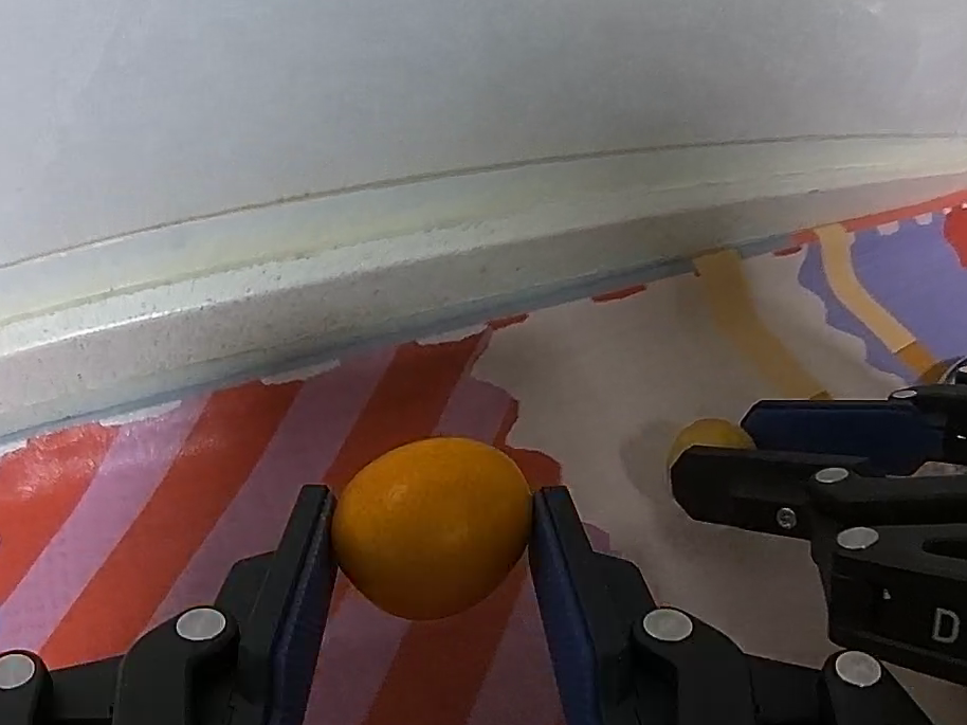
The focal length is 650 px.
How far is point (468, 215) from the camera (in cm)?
20.8
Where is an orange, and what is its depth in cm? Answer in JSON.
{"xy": [431, 524], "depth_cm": 10.4}
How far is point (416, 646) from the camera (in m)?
0.15
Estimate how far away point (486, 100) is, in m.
0.19
